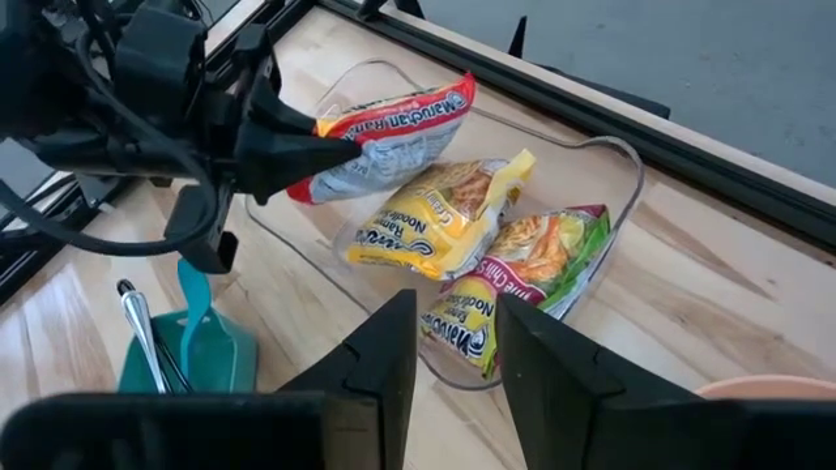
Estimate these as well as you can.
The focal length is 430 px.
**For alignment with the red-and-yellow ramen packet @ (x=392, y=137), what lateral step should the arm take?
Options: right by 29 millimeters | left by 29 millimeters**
left by 29 millimeters

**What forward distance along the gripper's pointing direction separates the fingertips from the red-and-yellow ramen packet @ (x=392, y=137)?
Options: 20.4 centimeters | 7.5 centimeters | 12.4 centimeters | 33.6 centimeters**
20.4 centimeters

